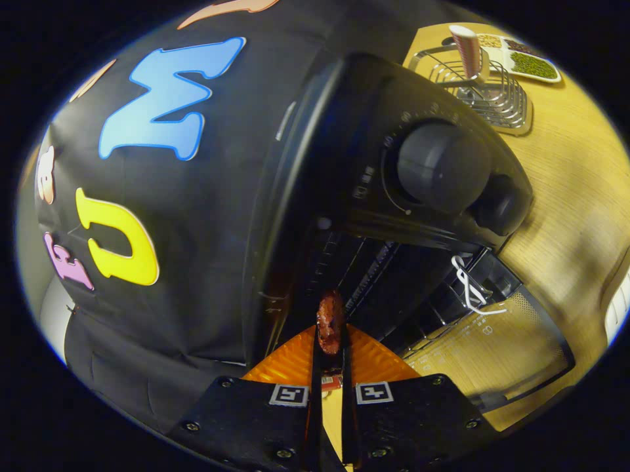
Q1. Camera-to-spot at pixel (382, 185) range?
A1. Around 3 inches.

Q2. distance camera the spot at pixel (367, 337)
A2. Around 4 inches.

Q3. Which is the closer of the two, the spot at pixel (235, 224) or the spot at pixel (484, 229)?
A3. The spot at pixel (484, 229).

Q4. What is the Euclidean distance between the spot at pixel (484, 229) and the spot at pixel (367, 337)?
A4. Around 4 inches.

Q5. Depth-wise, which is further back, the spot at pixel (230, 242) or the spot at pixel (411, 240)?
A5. The spot at pixel (230, 242).

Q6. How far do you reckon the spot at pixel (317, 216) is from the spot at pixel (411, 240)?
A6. Around 2 inches.

